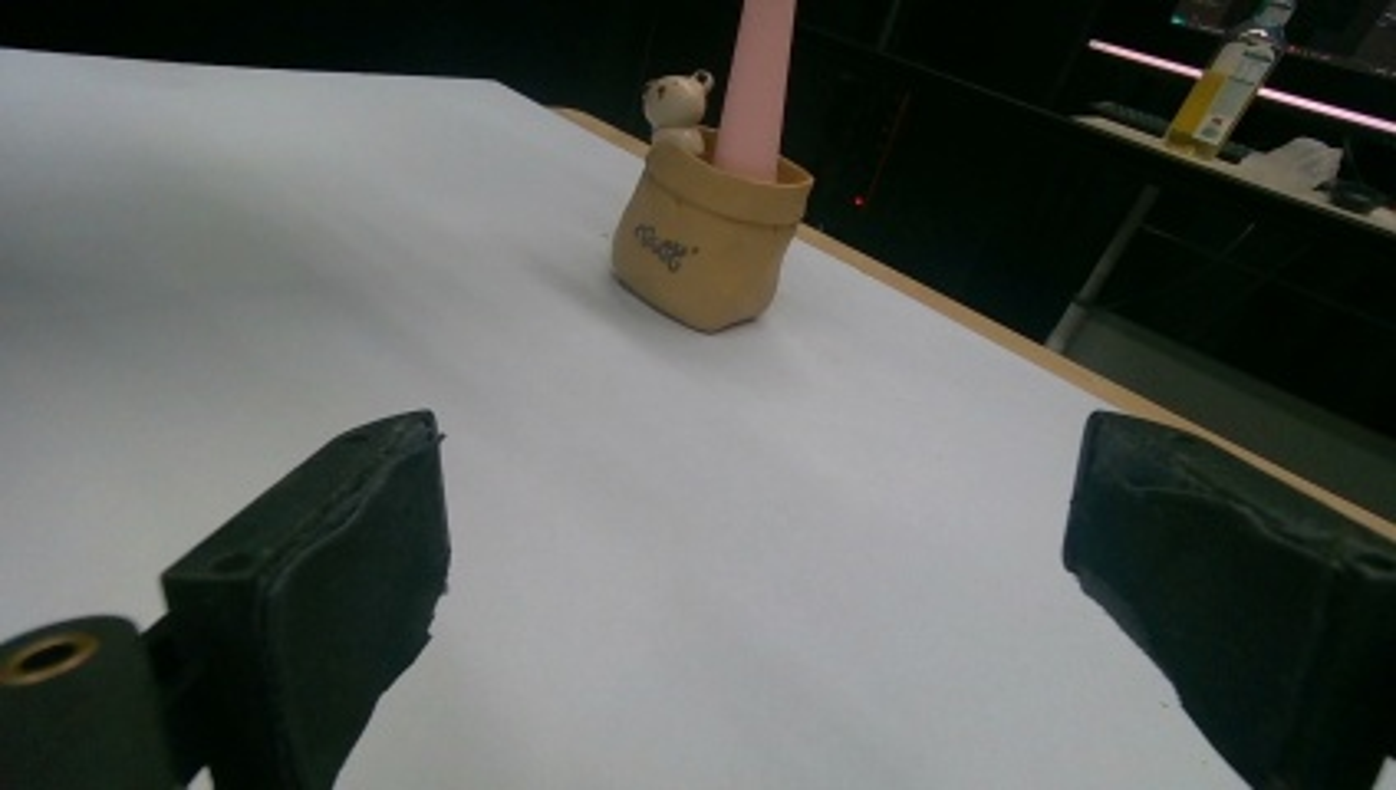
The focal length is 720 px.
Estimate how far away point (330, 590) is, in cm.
6.2
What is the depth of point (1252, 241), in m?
1.43
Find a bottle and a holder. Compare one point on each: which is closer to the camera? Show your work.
Bottle: pixel (1249, 57), depth ≈ 104.9 cm
Holder: pixel (706, 232), depth ≈ 31.8 cm
Depths: 31.8 < 104.9
Closer: holder
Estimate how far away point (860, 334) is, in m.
0.39
